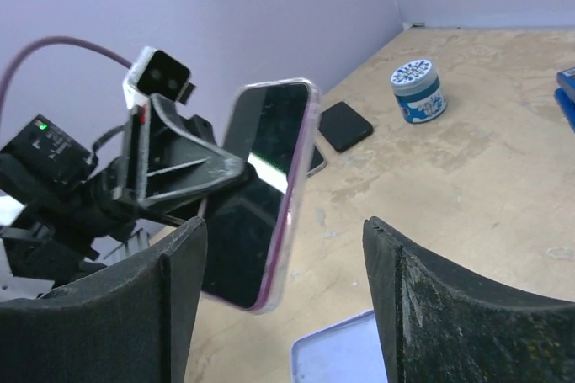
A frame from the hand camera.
Let's figure out how wide the blue jar is.
(1) 3.5 centimeters
(2) 6.0 centimeters
=> (2)
Determine the distance from the blue jar at 414,77 to the phone case at 283,236.
(1) 18.2 centimeters
(2) 38.2 centimeters
=> (2)
Depth estimate for the phone case at 283,236, please.
(1) 35.5 centimeters
(2) 21.0 centimeters
=> (2)
Give me the depth of the blue jar.
(1) 24.7 centimeters
(2) 49.9 centimeters
=> (2)
The blue jar, length end to end?
(1) 13.3 centimeters
(2) 8.9 centimeters
=> (2)
